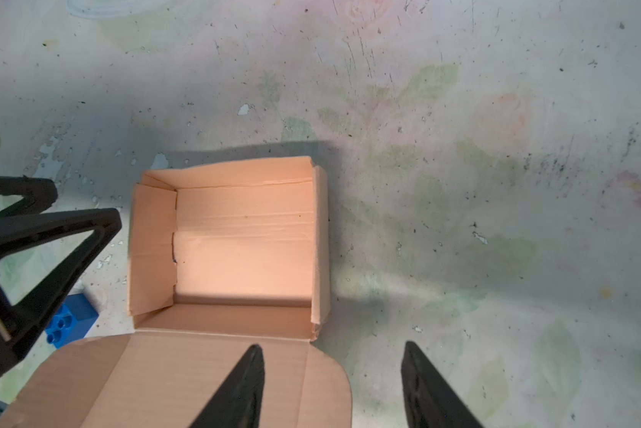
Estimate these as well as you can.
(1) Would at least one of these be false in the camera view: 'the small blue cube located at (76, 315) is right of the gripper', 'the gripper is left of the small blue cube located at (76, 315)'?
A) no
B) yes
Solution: B)
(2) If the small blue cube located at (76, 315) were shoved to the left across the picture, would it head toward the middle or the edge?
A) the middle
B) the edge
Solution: B)
